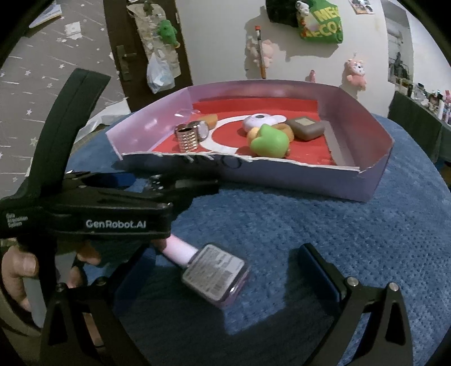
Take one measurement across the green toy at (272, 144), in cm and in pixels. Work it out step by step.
Physical span ≈ 3.5 cm
Opposite edges: (256, 137), (287, 150)
Span in the image = sqrt((287 - 256)^2 + (150 - 137)^2) = 34 px
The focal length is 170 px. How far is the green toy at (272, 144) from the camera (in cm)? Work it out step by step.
Distance = focal length * physical span / span in the image = 170 * 3.5 / 34 = 17.5 cm
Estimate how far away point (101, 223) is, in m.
0.069
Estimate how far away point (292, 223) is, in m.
0.129
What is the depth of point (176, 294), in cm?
10.2
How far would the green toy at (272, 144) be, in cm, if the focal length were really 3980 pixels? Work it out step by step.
Distance = focal length * physical span / span in the image = 3980 * 3.5 / 34 = 409.7 cm
